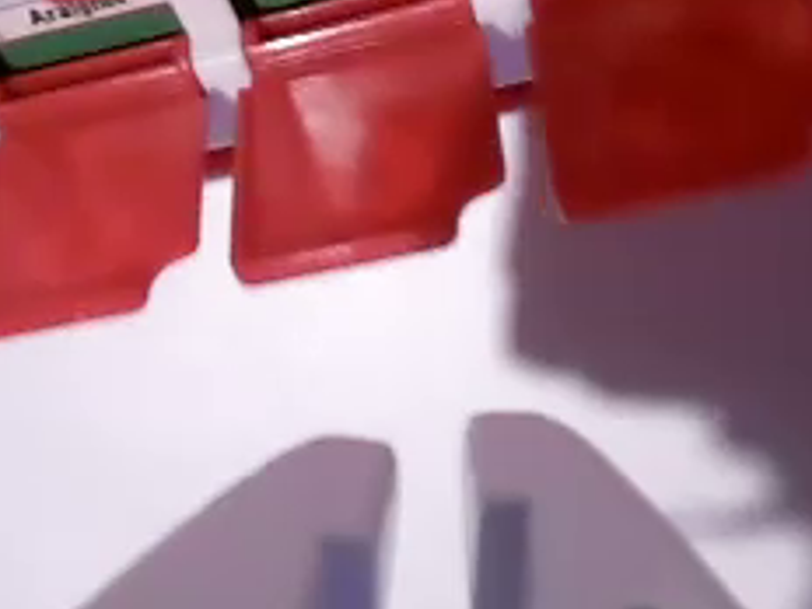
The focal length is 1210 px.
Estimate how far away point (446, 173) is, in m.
0.119
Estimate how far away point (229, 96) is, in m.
0.136
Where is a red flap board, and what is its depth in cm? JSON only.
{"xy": [365, 117], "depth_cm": 12.6}
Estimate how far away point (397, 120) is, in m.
0.125
